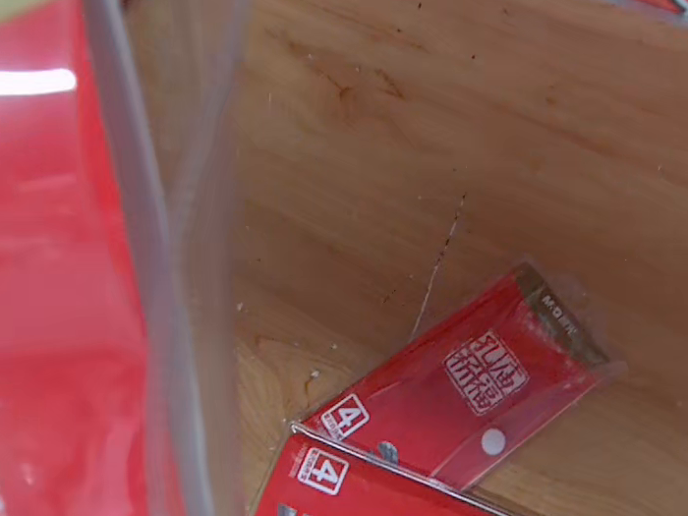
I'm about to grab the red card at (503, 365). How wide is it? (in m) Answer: Width-wise, the red card at (503, 365) comes in at 0.077 m.
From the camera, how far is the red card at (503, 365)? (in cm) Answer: The red card at (503, 365) has a depth from the camera of 37.1 cm.
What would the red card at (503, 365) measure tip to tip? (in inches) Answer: At its longest, the red card at (503, 365) measures roughly 5.2 in.
